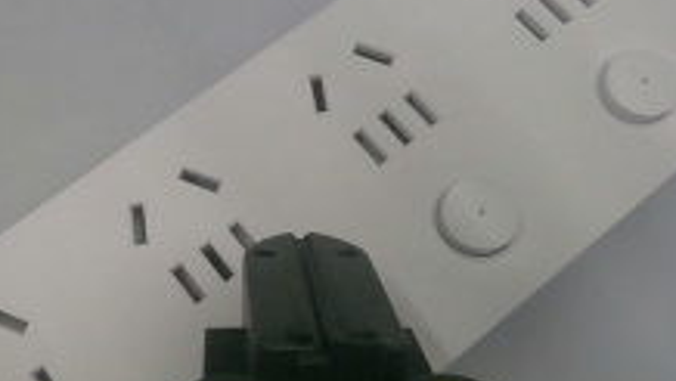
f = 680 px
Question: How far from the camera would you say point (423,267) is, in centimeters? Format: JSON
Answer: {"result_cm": 12.1}

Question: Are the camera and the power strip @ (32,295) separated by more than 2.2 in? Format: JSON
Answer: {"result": true}

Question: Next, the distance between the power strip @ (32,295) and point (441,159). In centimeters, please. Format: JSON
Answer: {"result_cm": 7.8}

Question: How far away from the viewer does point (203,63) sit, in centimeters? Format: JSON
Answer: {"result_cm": 16.4}

